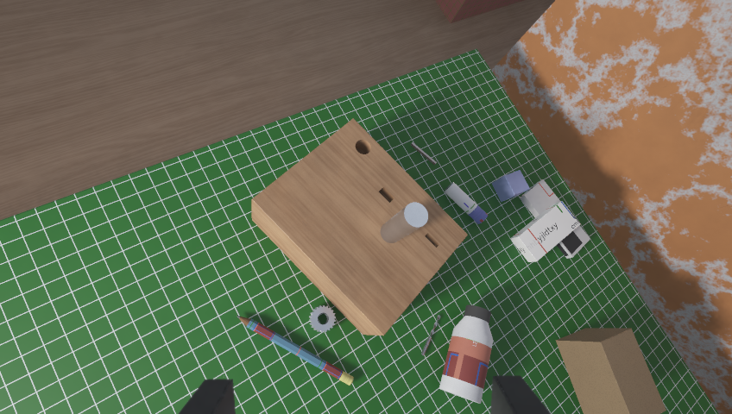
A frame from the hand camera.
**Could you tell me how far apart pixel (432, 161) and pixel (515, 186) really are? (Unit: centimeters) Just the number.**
11.8

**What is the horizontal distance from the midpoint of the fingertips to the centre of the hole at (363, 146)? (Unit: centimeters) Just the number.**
22.6

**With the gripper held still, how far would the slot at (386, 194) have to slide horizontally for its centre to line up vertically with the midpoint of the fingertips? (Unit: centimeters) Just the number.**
18.6

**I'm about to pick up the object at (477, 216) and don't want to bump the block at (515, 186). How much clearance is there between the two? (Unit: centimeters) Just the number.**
4.0

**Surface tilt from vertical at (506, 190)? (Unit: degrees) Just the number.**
1

